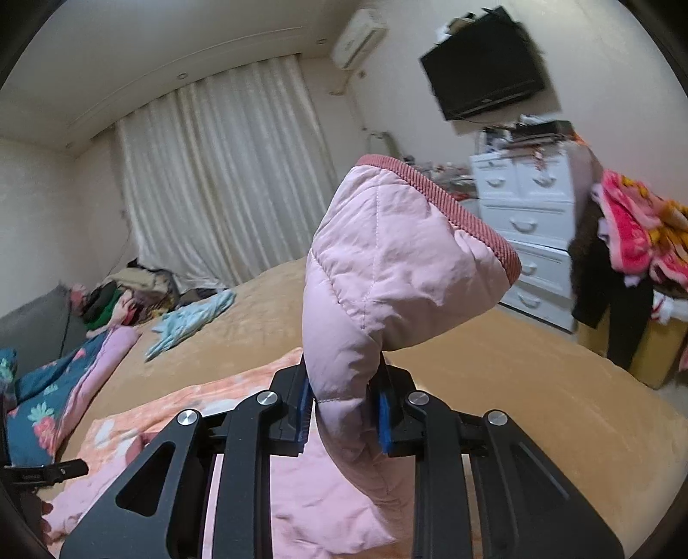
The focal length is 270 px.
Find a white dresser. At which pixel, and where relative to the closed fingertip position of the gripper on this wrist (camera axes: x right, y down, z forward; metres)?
(528, 223), offset (0.812, -0.293, 0.794)

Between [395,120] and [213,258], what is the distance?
2.207 meters

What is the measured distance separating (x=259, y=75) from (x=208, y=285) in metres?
2.364

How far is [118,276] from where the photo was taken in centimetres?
174.7

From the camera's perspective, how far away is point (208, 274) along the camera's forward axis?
2.492 m

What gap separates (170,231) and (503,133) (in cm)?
288.5

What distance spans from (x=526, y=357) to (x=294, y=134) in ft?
9.214

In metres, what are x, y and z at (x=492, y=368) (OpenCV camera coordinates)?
(0.253, 0.145, 0.377)

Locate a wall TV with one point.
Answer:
(486, 81)

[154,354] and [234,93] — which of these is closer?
[154,354]

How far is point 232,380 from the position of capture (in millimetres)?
585

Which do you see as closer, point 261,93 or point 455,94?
point 455,94

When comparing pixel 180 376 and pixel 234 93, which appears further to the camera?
pixel 234 93

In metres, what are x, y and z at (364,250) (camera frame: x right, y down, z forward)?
(0.008, -0.011, 0.095)

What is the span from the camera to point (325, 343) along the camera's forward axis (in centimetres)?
8.8

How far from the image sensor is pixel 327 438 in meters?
0.085

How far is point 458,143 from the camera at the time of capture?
4.831 feet

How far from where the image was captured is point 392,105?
6.258 feet

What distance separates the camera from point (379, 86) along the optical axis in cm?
192.1
